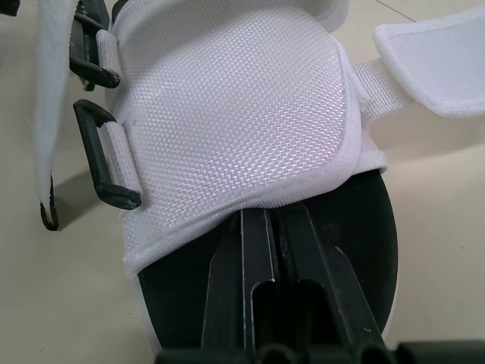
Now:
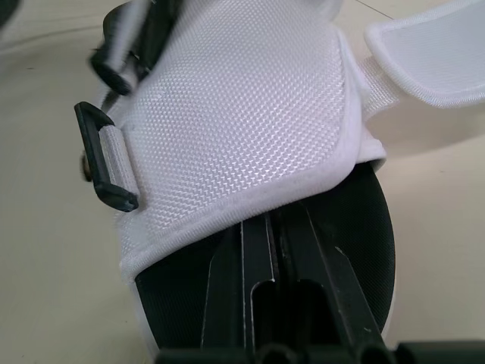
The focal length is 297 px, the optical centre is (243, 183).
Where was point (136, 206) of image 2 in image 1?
[139, 204]
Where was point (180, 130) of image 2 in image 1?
[184, 127]
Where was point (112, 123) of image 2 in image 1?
[113, 120]
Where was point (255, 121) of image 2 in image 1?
[261, 122]
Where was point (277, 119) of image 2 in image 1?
[282, 121]
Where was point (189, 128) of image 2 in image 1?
[193, 126]
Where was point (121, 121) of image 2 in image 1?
[123, 117]
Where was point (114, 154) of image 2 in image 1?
[115, 151]
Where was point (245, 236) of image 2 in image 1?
on the gripper
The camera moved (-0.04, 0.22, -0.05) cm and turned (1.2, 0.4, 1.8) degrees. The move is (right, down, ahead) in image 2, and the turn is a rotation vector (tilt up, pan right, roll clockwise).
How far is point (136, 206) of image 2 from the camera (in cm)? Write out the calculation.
Same point in image 1: (139, 204)
Lens distortion: small
Corrected for the turn = (139, 204) rotated by (-1.2, -0.4, -1.8) degrees = (137, 214)
Shift in y = 214 - 206 = 8 px, too small to triangulate
Estimated depth ≈ 8.4 cm
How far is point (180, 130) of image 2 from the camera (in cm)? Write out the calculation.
Same point in image 1: (184, 127)
Lens distortion: small
Corrected for the turn = (184, 127) rotated by (-1.2, -0.4, -1.8) degrees = (180, 135)
Shift in y = 135 - 130 = 5 px, too small to triangulate
Estimated depth ≈ 8.6 cm
